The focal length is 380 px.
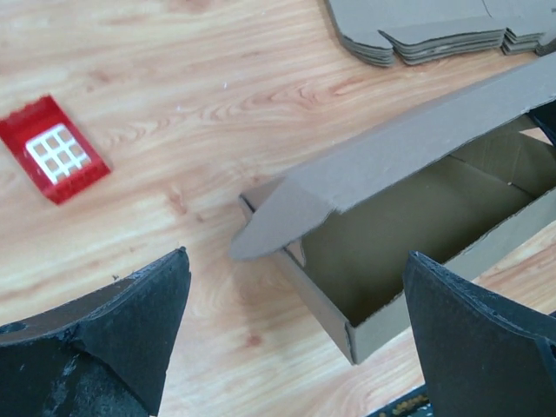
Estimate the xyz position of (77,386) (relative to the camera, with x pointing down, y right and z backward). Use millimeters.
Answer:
(34, -38, -74)

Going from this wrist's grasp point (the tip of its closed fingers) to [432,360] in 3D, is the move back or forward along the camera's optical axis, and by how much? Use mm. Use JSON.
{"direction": "back", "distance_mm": 36}

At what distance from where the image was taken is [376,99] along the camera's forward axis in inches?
19.23

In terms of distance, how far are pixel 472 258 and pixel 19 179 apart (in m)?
0.449

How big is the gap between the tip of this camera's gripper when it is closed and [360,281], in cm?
21.6

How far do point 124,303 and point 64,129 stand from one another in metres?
0.406

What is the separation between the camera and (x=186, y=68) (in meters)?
0.470

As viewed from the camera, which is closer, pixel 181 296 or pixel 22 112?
pixel 181 296

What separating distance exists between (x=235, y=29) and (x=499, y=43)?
37.0cm

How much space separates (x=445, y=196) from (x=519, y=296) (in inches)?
6.75

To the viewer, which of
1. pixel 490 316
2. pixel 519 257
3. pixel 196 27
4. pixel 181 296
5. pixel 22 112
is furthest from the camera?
pixel 196 27

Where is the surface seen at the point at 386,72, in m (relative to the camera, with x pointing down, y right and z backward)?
(-0.185, 0.147, -0.502)

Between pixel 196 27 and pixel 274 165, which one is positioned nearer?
pixel 274 165

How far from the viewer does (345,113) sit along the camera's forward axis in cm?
47.7

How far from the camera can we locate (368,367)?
0.392 meters

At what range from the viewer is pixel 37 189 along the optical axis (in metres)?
0.409

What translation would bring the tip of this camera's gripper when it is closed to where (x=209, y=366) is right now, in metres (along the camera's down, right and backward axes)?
(0.139, -0.075, -0.228)

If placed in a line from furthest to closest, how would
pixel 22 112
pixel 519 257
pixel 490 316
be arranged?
1. pixel 519 257
2. pixel 22 112
3. pixel 490 316

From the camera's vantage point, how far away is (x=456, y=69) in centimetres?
51.8

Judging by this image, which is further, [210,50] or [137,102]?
[210,50]

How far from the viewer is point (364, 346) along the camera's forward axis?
265mm

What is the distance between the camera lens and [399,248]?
363mm

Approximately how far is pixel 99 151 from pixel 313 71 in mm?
277

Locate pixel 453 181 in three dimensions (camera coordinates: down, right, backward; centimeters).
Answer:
(-3.0, 19.0, -39.5)

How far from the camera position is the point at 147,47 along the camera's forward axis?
47.2 centimetres

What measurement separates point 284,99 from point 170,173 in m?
0.167

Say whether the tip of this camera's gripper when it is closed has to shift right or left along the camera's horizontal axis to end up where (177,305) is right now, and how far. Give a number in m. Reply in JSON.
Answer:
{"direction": "left", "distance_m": 0.043}
